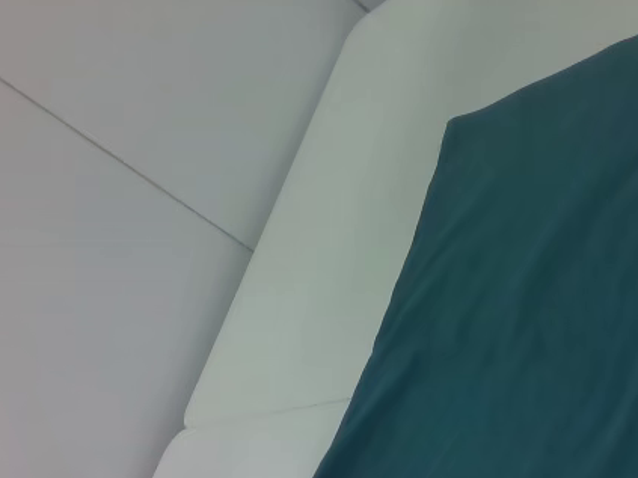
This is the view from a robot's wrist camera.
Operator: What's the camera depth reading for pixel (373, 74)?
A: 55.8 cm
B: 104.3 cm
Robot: B: 104.3 cm
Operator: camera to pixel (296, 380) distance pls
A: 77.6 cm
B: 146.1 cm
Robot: A: 77.6 cm
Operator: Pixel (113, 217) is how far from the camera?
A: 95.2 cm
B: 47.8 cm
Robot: A: 95.2 cm
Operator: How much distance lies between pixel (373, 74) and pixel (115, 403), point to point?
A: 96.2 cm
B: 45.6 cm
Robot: B: 45.6 cm
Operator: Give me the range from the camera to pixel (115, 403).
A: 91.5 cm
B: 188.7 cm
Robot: A: 91.5 cm
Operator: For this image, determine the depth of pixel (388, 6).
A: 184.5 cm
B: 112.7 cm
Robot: B: 112.7 cm
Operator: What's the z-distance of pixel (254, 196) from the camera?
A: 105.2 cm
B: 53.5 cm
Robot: A: 105.2 cm
